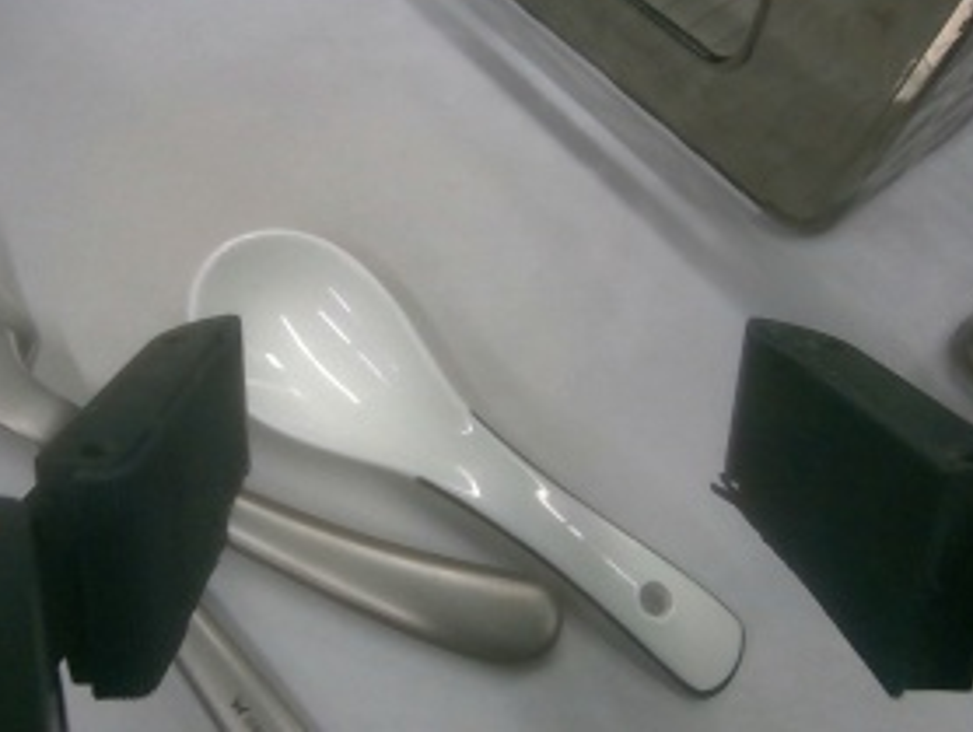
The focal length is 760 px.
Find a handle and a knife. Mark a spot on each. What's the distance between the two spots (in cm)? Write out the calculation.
Handle: pixel (684, 628), depth ≈ 14.2 cm
Knife: pixel (467, 607), depth ≈ 14.9 cm
Gap in the image plane ≈ 4.0 cm
Depth gap = 14.9 − 14.2 = 0.7 cm
Straight-line distance = √(gap in the image plane² + depth gap²) = √(4.0² + 0.7²) = 4.1 cm
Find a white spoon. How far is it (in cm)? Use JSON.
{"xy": [351, 390], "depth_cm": 16.6}
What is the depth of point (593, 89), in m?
0.216
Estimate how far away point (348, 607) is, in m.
0.156
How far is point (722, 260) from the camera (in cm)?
18.8
